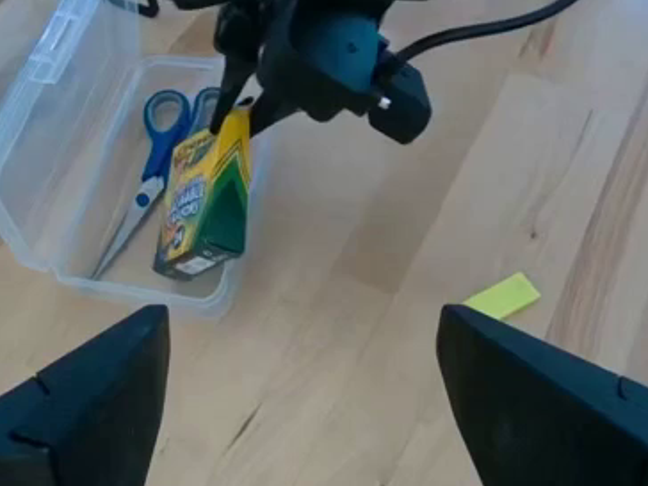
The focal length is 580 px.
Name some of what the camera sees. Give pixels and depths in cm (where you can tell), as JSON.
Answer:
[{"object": "bin", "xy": [47, 143]}, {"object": "box", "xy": [210, 194], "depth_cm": 35.6}]

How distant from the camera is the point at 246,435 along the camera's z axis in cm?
35.9

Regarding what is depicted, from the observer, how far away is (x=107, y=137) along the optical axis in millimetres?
474

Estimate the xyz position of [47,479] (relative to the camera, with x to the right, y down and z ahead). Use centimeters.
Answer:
(-2.9, 2.5, 5.7)

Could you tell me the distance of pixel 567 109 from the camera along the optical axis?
47.8 cm

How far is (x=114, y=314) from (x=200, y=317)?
0.208ft

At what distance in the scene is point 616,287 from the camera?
0.406 meters

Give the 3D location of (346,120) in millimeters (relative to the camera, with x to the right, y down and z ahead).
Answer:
(16, -100, 478)

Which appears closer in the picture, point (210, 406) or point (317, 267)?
point (210, 406)

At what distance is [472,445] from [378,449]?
0.275 metres

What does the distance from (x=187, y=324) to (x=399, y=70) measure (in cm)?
21.6

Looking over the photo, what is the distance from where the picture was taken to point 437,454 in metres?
0.355

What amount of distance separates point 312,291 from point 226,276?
0.062 meters

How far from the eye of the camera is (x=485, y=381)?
0.091m

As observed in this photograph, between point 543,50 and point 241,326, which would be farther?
point 543,50

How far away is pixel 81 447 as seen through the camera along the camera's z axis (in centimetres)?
6.5

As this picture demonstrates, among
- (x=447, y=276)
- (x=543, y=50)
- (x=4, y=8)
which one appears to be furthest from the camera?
(x=4, y=8)

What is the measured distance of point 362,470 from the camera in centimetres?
35.0
